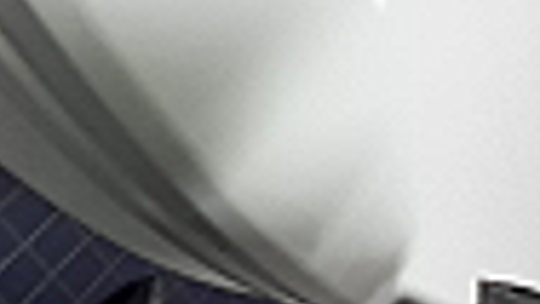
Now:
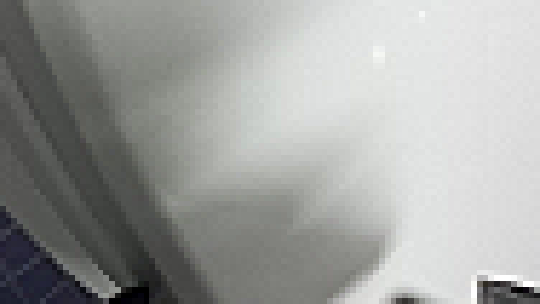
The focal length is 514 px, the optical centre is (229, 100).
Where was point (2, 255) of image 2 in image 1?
[40, 253]
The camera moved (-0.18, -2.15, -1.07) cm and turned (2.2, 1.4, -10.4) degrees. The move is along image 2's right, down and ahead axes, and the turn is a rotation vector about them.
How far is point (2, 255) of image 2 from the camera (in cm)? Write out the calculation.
In image 1: (40, 253)
Lens distortion: small
With the camera's turn undone = (40, 253) rotated by (-2.2, -1.4, 10.4) degrees = (-3, 238)
Shift in y = 238 - 255 = -17 px
Pixels from centre = 238 - 100 = 138 px
Depth = (focal length · move down - pixels from centre · move ahead) / shift = (514 · (-2.15) - 138 · (-1.07)) / (-17) = (-1105.1 - (-147.66)) / (-17) = -957.44 / (-17) = 56.3 cm
